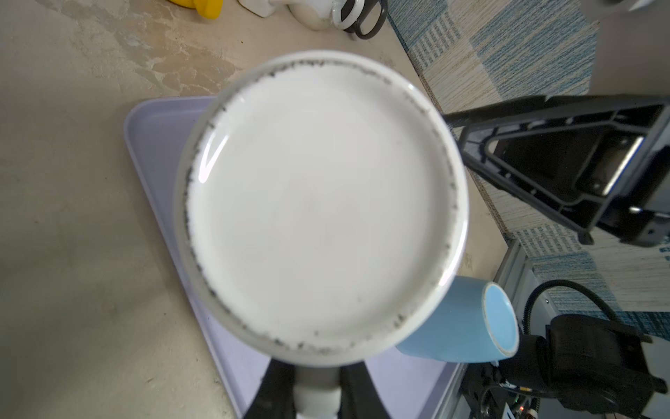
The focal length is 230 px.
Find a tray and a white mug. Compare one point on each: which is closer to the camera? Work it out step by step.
Tray: pixel (151, 119), depth ≈ 20.6 cm
White mug: pixel (319, 210), depth ≈ 6.2 cm
Compare the depths: 6.2 < 20.6
Closer: white mug
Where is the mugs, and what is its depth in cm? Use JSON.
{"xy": [311, 15], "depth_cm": 35.3}
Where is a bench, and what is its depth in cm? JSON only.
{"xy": [72, 218], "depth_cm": 16.2}
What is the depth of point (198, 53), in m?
0.256
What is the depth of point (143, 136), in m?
0.199
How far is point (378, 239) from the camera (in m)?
0.061
